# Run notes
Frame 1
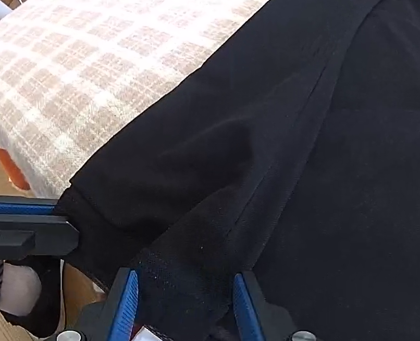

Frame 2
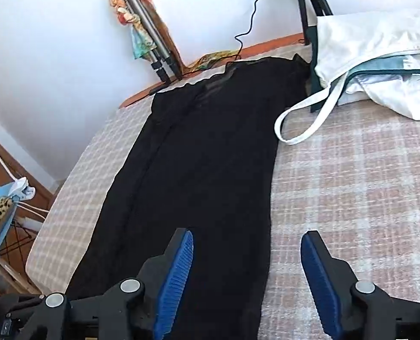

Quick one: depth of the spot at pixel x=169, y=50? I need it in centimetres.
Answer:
about 63.6 cm
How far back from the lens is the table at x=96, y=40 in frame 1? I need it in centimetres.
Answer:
about 24.5 cm
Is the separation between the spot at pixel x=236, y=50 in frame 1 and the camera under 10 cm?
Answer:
nope
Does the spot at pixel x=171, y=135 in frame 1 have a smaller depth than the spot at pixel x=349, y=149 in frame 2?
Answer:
yep
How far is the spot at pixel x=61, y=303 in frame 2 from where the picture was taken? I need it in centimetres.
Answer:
about 6.7 cm
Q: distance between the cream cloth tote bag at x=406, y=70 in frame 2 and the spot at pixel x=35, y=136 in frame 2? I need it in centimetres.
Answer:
about 167.3 cm
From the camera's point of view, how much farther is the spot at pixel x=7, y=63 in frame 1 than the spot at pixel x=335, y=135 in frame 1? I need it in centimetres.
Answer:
about 9.9 cm
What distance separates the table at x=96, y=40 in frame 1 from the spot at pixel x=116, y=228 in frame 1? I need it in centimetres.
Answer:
about 18.5 cm
